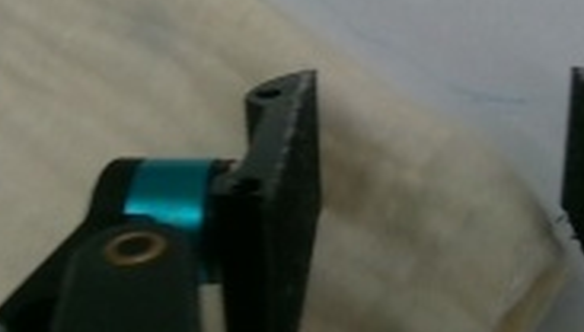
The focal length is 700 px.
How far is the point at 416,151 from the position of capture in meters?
0.090

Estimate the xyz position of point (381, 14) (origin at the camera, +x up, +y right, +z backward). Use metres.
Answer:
(0.029, 0.017, -0.131)

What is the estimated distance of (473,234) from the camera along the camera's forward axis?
8.4 cm

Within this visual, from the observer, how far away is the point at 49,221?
11.7 centimetres

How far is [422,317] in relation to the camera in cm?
8.5

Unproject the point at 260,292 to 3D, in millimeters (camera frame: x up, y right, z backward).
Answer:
(-12, -3, -70)

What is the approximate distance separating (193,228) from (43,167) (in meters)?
0.064

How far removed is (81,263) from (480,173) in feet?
0.157

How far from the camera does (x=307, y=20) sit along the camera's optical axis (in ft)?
0.439

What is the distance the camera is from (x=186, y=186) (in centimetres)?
7.7

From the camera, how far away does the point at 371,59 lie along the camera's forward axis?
128 millimetres

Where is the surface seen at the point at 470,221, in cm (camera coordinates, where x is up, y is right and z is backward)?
(-0.7, 2.2, -8.5)

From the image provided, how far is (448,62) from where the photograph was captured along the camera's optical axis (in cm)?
12.4

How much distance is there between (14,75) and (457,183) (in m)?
0.089

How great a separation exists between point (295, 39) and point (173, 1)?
0.033 metres

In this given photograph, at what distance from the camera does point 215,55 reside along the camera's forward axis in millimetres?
106

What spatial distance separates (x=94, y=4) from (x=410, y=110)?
6.8cm
